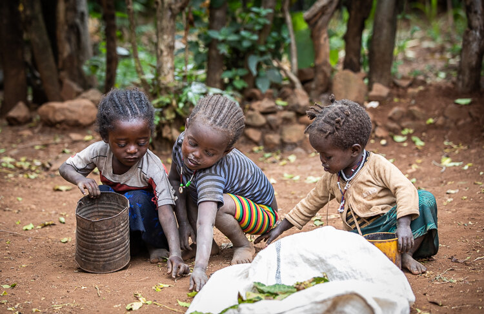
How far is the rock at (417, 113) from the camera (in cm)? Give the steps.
Edges: (411, 106), (422, 120)
Actual size ≈ 23.7 cm
Apparent size = sqrt((422 - 411)^2 + (120 - 106)^2) = 18 px
Focal length ≈ 450 px
Depth = focal length * actual size / apparent size = 450 * 23.7 / 18 = 592.5 cm
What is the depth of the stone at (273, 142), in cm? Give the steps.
Edges: (263, 141), (281, 141)
Actual size ≈ 24.5 cm
Apparent size = 281 - 263 = 18 px
Depth = focal length * actual size / apparent size = 450 * 24.5 / 18 = 612.5 cm
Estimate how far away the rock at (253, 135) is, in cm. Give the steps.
Edges: (244, 130), (262, 139)
Actual size ≈ 26.9 cm
Apparent size = sqrt((262 - 244)^2 + (139 - 130)^2) = 20 px
Depth = focal length * actual size / apparent size = 450 * 26.9 / 20 = 605.2 cm
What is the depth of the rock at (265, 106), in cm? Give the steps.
Edges: (250, 108), (276, 104)
Actual size ≈ 36.9 cm
Apparent size = sqrt((276 - 250)^2 + (108 - 104)^2) = 26 px
Depth = focal length * actual size / apparent size = 450 * 36.9 / 26 = 638.7 cm
